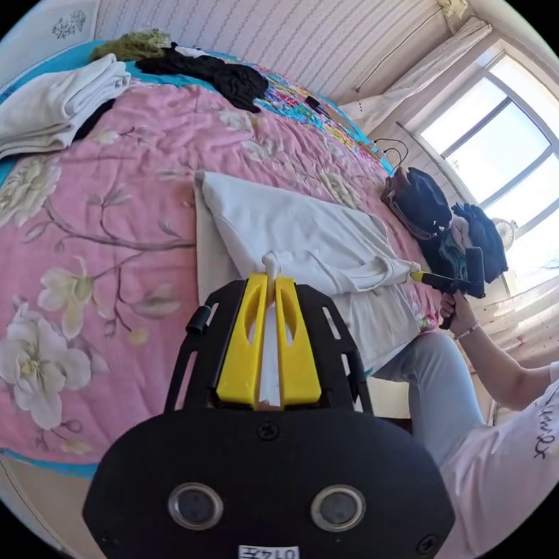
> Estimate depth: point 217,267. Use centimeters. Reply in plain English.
The range from the camera to point 217,267 is 27 cm.
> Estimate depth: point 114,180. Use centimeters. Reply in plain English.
The range from the camera to point 114,180 is 24 cm.
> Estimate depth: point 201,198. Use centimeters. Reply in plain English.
The range from the camera to point 201,198 is 30 cm.
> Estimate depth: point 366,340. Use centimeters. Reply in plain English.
The range from the camera to point 366,340 is 39 cm.
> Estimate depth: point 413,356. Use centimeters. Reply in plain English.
The range from the camera to point 413,356 is 62 cm.
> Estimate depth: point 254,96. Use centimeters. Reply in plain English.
The range from the camera to point 254,96 is 69 cm.
